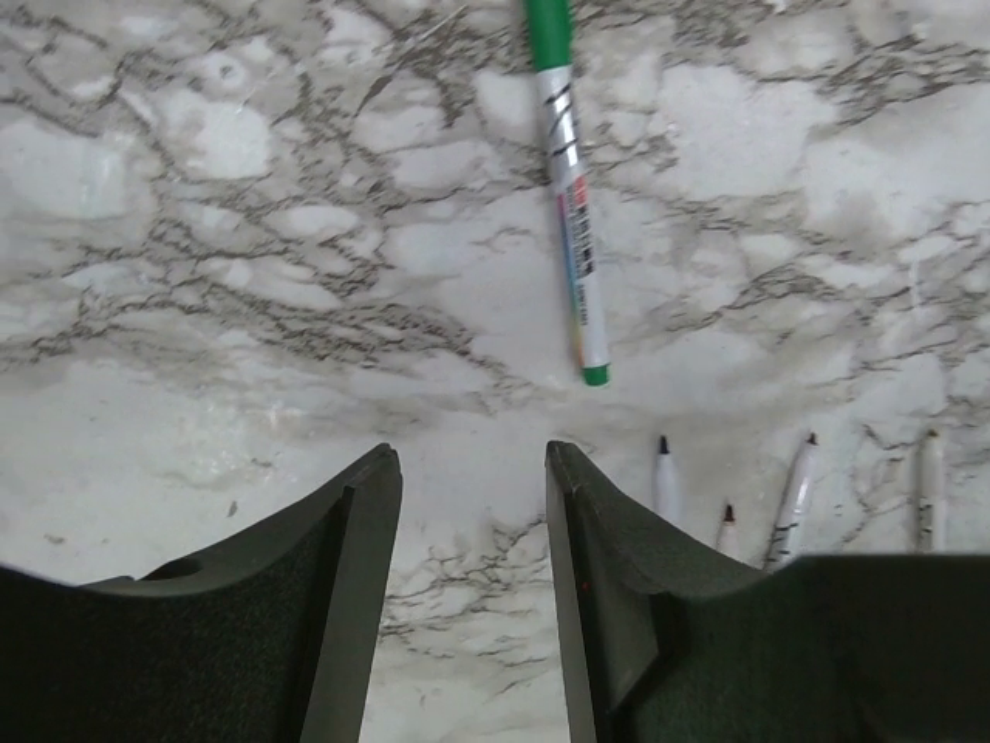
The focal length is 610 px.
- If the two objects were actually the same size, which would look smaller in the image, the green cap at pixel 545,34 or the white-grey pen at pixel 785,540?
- the white-grey pen
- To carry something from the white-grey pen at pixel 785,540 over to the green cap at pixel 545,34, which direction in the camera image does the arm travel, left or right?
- left
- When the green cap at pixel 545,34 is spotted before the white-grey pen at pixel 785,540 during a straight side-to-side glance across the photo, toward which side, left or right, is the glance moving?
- right
